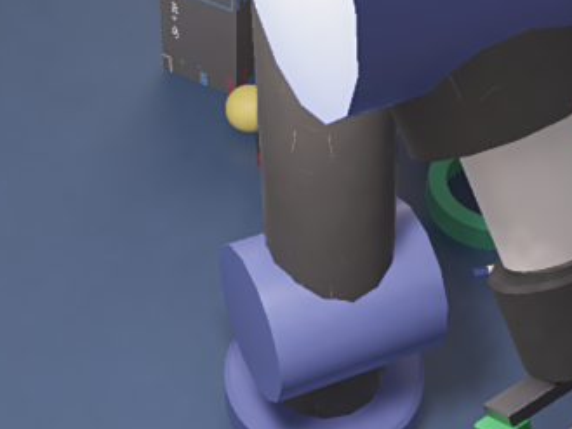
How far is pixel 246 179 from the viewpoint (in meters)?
1.144

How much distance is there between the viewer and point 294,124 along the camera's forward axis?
778 mm

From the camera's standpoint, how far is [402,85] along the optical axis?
1.553 ft

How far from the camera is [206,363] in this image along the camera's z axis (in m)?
1.028

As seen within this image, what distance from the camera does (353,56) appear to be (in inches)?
17.85

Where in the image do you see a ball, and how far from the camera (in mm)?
(242, 108), 1149 mm

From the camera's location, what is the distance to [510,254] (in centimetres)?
52.2

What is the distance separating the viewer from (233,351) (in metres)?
0.994
